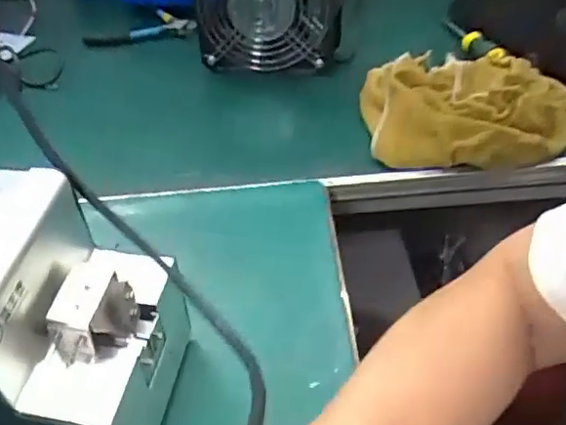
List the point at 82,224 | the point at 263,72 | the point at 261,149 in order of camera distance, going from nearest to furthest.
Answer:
the point at 82,224, the point at 263,72, the point at 261,149

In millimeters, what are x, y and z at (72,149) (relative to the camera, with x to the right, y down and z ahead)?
(-277, -83, 775)

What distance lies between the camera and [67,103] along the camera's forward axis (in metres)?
0.734

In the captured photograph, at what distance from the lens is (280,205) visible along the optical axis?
0.568m

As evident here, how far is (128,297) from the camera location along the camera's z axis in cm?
33.9

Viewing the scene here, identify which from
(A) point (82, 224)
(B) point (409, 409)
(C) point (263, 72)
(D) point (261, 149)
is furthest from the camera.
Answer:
(D) point (261, 149)

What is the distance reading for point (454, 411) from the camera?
31.4 cm

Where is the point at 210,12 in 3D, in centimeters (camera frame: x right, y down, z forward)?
(-8.6, -22.6, 71.2)

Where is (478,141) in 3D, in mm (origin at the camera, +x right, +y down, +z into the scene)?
(156, -56, 542)

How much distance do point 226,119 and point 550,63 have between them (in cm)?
33.6

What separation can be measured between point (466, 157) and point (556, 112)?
3.35 inches

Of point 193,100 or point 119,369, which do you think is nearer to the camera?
point 119,369

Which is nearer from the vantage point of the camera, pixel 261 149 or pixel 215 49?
pixel 215 49

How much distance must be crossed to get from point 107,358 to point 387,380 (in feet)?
0.484

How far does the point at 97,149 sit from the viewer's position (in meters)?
0.779

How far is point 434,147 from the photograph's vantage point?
1.823 feet

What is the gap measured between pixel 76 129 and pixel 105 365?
1.670 ft

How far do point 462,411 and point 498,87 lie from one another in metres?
0.317

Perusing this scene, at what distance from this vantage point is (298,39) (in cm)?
66.5

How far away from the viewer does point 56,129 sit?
757 millimetres

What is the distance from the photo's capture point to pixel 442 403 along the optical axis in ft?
1.024

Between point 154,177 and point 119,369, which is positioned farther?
point 154,177

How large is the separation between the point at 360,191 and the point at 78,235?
0.895ft
